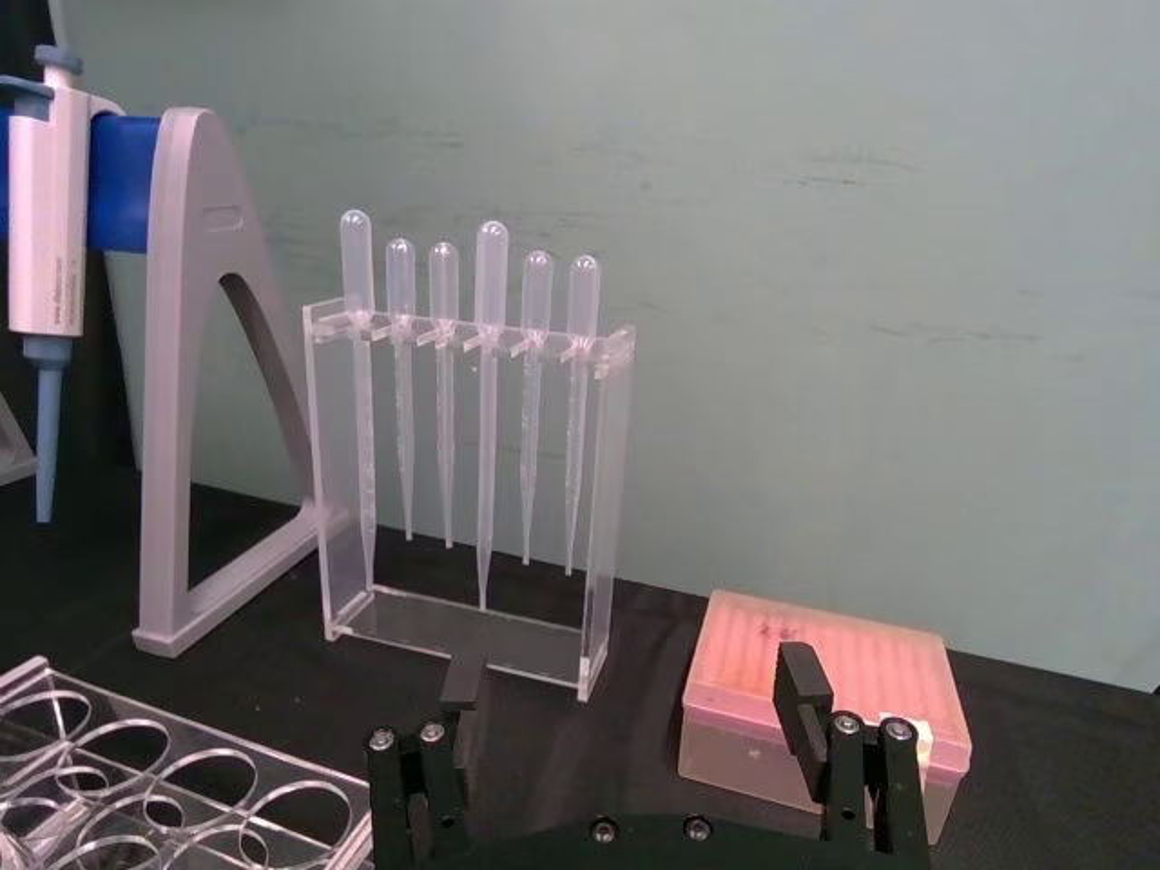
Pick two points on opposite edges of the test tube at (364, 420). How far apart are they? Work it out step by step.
Actual span ≈ 20.9 cm
Edge pixels: (354, 210), (373, 580)
Span in the image = sqrt((373 - 354)^2 + (580 - 210)^2) = 370 px
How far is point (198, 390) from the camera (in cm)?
94.0
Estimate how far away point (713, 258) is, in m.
0.672
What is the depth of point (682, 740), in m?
0.315
